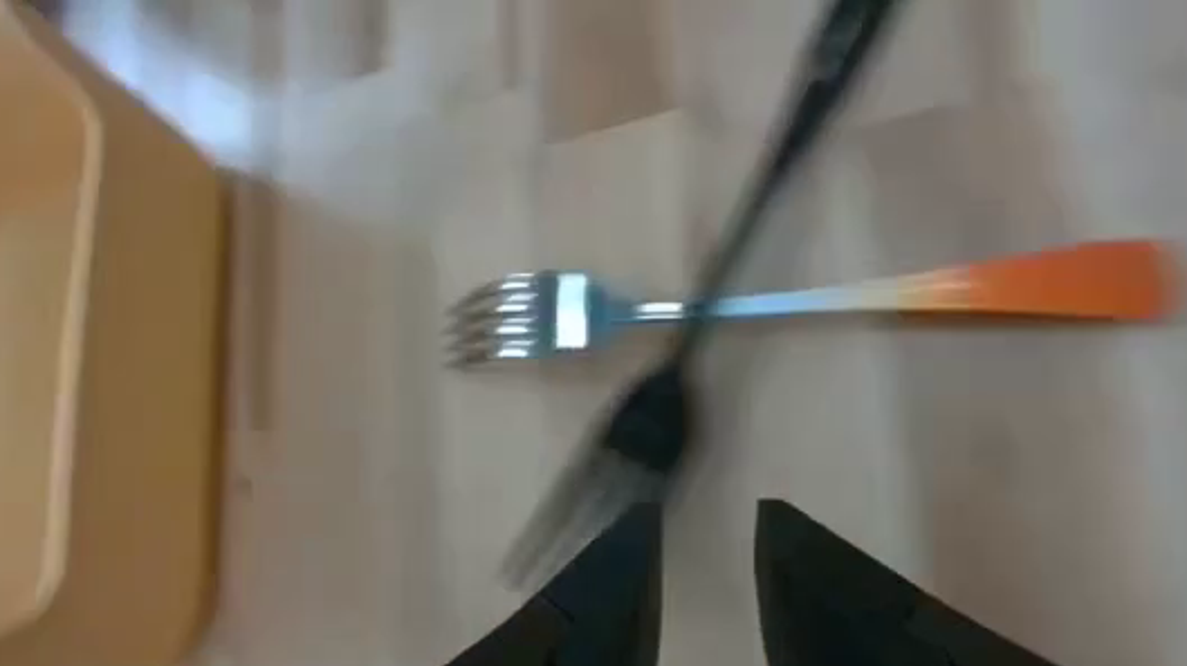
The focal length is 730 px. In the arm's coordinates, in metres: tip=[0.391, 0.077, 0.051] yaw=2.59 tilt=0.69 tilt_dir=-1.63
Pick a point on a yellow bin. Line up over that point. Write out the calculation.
Yellow bin: pixel (104, 220)
Spot straight below the gripper: (794, 554)
Offset right in the picture ≈ -0.165 m
Offset up in the picture ≈ 0.085 m
Picture right, in the arm's axes = (cos(yaw), sin(yaw)) = (cos(2.59), sin(2.59)) = (-0.852, 0.524)
Picture up, in the arm's axes = (-sin(yaw), cos(yaw)) = (-0.524, -0.852)
Move = offset right × picture right + offset up × picture up = -0.165 × (-0.852, 0.524) + 0.085 × (-0.524, -0.852) = (0.096, -0.159) m
Target = tip + move = (0.391, 0.077) + (0.096, -0.159) = (0.487, -0.082) m
Distance to move = √(0.096² + (-0.159)²) = 0.186 m
Already lined up (within 0.02 m)? 0.186 ≥ 0.02, so no
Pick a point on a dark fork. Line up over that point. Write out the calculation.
Dark fork: pixel (618, 474)
Spot straight below the gripper: (794, 554)
Offset right in the picture ≈ -0.043 m
Offset up in the picture ≈ 0.020 m
Picture right, in the arm's axes = (cos(yaw), sin(yaw)) = (cos(2.59), sin(2.59)) = (-0.852, 0.524)
Picture up, in the arm's axes = (-sin(yaw), cos(yaw)) = (-0.524, -0.852)
Move = offset right × picture right + offset up × picture up = -0.043 × (-0.852, 0.524) + 0.020 × (-0.524, -0.852) = (0.026, -0.040) m
Target = tip + move = (0.391, 0.077) + (0.026, -0.040) = (0.417, 0.037) m
Distance to move = √(0.026² + (-0.040)²) = 0.048 m
Already lined up (within 0.02 m)? 0.048 ≥ 0.02, so no
